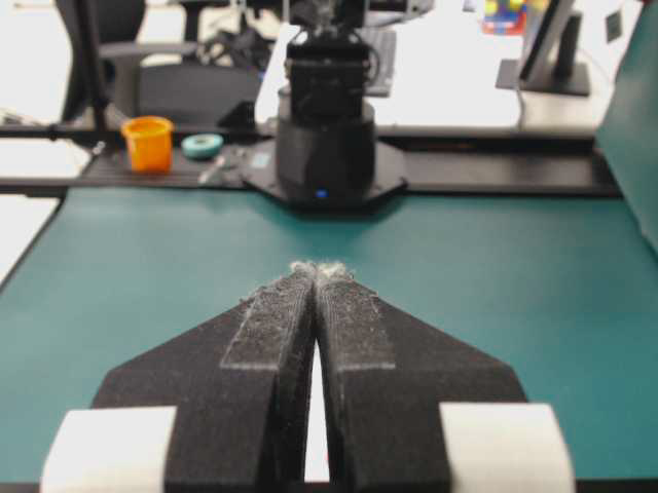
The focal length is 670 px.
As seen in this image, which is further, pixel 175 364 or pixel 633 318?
pixel 633 318

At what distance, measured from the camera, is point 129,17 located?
1773 mm

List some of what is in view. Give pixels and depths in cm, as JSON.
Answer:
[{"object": "orange cup", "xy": [150, 142], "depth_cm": 87.2}]

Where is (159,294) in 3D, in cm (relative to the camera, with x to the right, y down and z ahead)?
(-16.1, 3.7, 65.3)

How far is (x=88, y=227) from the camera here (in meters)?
0.762

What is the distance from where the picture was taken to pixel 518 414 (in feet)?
0.251

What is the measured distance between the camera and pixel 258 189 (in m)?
0.829

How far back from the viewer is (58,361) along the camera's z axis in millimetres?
562

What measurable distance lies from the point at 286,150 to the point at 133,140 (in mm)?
211

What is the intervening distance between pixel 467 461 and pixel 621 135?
32.46 inches

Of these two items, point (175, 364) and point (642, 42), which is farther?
point (642, 42)

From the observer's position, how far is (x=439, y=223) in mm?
797

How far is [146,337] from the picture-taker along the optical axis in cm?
10.2

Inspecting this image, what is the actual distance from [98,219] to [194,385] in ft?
2.420

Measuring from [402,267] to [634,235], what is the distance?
0.297m

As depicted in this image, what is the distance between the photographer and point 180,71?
6.375 feet

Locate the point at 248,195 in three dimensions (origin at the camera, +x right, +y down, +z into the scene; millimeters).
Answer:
(-97, -77, 845)

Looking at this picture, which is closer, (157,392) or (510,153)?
(157,392)
